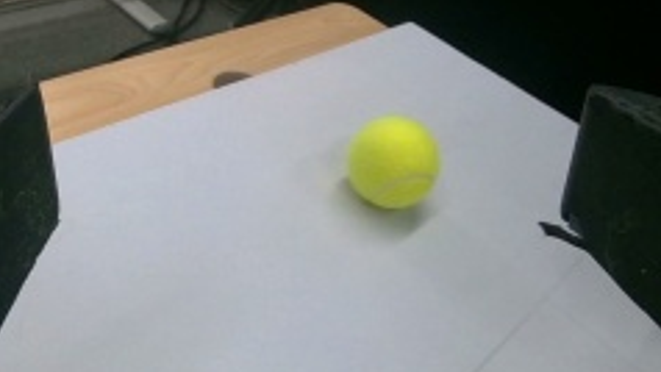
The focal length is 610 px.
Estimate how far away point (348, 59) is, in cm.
61.4
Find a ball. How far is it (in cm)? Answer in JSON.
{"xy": [392, 162], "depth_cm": 41.0}
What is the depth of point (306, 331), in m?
0.353
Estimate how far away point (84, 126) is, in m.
0.487
